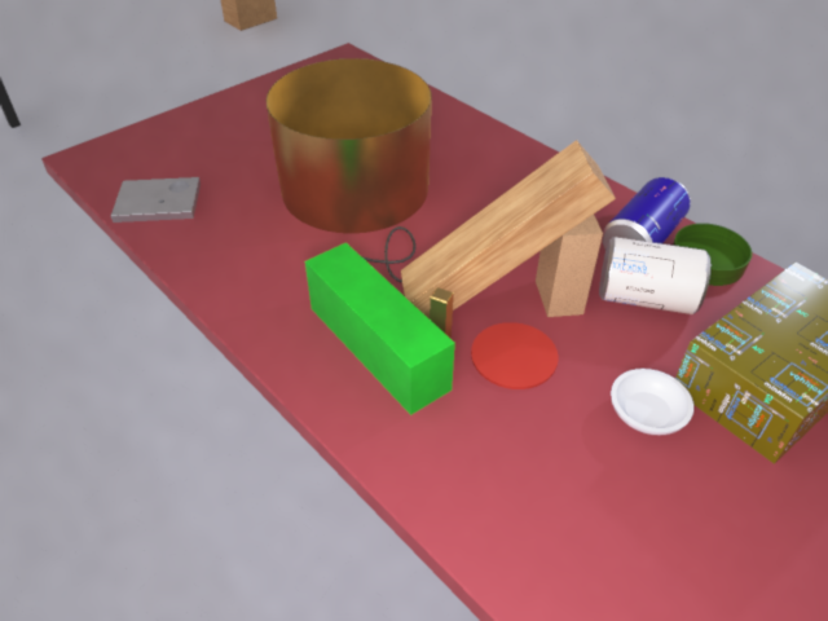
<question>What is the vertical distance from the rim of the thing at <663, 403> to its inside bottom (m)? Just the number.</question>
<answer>0.017</answer>
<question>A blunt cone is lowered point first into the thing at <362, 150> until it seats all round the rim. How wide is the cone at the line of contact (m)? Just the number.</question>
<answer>0.208</answer>
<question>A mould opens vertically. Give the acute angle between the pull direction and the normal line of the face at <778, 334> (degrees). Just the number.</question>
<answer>0</answer>
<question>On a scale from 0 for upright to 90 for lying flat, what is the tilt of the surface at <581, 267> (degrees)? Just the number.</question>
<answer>0</answer>
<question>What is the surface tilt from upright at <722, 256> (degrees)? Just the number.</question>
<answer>90</answer>
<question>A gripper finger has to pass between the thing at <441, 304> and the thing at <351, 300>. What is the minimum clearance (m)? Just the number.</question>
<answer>0.025</answer>
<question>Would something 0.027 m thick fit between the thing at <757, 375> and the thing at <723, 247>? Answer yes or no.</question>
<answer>yes</answer>
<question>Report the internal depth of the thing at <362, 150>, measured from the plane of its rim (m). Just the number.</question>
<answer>0.137</answer>
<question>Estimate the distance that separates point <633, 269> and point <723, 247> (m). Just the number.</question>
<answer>0.197</answer>
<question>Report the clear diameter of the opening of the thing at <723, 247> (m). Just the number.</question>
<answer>0.088</answer>
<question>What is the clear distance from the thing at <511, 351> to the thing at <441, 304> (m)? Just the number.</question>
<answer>0.027</answer>
